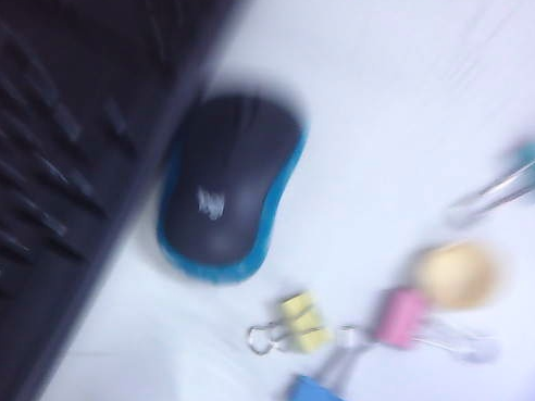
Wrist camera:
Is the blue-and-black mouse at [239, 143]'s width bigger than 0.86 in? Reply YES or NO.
YES
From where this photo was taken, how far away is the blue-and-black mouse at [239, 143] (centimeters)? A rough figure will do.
22 cm
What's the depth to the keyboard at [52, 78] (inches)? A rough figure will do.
9 in
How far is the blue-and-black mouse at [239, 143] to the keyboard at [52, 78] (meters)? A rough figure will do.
0.10 m
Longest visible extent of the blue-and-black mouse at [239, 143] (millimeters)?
89 mm
